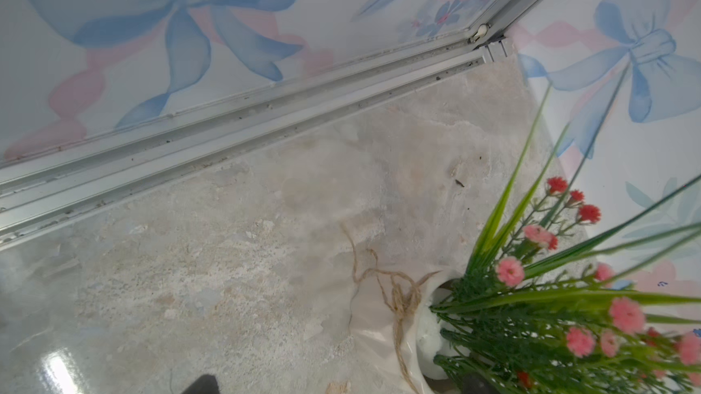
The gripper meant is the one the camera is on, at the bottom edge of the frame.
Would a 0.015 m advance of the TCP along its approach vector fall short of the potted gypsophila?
Yes.

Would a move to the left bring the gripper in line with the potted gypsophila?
No.

